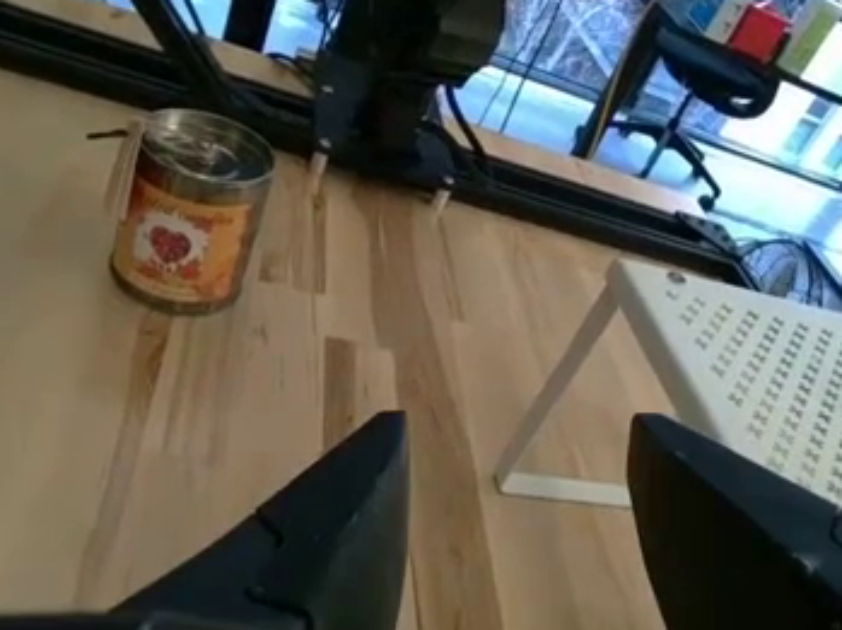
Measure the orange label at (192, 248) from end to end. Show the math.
Physical size ≈ 6.3 cm
Endpoints: (120, 229), (236, 260)
Apparent size = √((236 - 120)² + (260 - 229)²) = 120 px
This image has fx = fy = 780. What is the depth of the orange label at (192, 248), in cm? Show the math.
Depth = focal length × physical size / apparent size = 780 × 6.3 / 120 = 41.0 cm
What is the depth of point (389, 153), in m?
0.661
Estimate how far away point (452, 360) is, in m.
0.510
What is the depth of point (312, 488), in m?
0.080
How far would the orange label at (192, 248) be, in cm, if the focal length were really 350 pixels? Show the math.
Depth = focal length × physical size / apparent size = 350 × 6.3 / 120 = 18.4 cm
